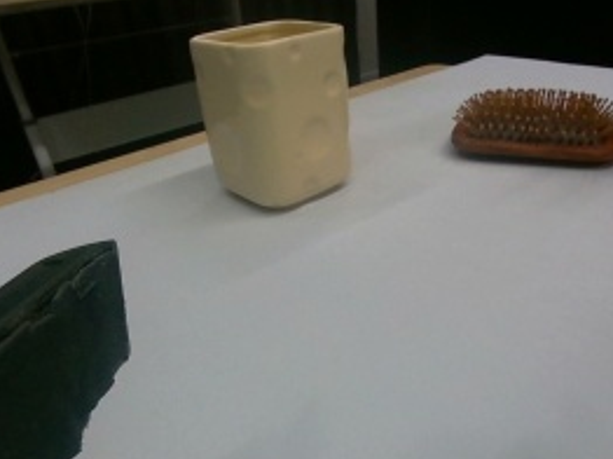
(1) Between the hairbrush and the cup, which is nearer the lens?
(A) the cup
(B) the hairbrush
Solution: A
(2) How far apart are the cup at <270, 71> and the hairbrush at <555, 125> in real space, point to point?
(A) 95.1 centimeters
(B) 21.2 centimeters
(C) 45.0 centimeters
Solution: B
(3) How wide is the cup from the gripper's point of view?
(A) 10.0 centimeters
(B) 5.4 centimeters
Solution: A
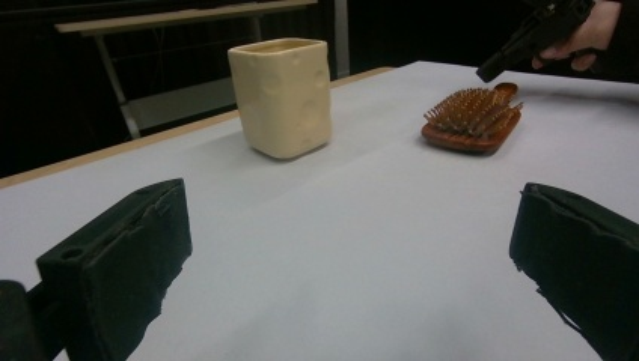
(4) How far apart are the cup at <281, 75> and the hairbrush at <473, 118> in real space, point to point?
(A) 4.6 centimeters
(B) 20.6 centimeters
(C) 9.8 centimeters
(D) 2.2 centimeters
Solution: B
